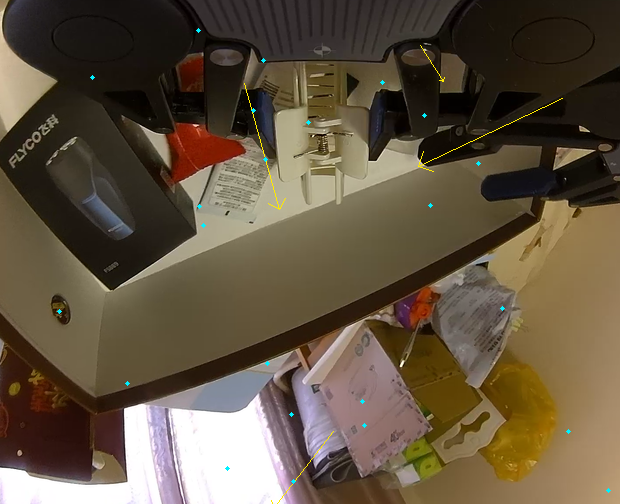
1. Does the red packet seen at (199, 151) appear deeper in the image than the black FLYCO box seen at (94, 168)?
Yes
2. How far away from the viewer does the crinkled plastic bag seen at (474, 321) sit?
84.3 cm
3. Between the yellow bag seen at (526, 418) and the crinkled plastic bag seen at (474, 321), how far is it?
52.5 cm
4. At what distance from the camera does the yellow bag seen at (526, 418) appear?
88.9 cm
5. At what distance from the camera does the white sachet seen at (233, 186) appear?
22.3 cm
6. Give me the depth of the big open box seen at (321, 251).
22.4 cm
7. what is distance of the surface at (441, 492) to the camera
118.8 cm
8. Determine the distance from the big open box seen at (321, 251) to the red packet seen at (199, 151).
10.5 cm
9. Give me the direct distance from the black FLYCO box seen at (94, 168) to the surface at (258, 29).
14.6 cm
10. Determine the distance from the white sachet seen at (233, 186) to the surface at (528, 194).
19.8 cm
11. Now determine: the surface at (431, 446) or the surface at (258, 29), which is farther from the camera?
The surface at (431, 446)
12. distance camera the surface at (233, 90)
6.9 cm
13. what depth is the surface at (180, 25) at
4.4 cm
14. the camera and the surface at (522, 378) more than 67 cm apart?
Yes
